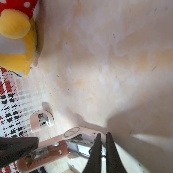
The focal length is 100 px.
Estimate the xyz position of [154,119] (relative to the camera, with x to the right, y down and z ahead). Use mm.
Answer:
(47, 21, 60)

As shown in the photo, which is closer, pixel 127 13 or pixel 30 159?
pixel 127 13

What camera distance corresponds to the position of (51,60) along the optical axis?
0.566 feet

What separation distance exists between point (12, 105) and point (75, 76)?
772 millimetres

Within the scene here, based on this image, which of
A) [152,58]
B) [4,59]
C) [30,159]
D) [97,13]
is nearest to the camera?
[152,58]

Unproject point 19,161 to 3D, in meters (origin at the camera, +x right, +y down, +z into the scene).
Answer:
(-0.072, 0.078, 0.123)

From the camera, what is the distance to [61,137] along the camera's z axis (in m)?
0.136

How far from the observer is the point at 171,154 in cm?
5.6

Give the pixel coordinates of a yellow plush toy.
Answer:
(6, 37)

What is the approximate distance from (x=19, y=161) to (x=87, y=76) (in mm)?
117

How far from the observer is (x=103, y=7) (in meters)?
0.073

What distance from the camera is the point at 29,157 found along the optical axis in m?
0.126

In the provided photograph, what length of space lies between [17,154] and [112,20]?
0.137 m

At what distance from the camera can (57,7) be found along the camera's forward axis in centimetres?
12.6

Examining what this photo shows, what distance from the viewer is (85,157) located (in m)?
0.109

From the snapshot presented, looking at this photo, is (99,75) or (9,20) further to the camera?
(9,20)

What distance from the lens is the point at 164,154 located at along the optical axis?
5.9cm

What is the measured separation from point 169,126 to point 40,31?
0.217 m

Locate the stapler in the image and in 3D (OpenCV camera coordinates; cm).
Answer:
(81, 135), at (-0.4, 5.5, 12.2)
